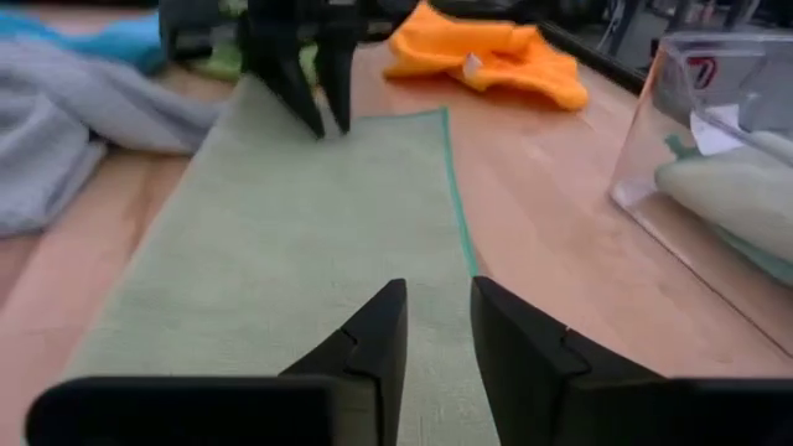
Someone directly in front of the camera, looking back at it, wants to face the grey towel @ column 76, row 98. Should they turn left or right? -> Right
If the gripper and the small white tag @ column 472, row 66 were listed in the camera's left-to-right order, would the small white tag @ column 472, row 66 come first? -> No
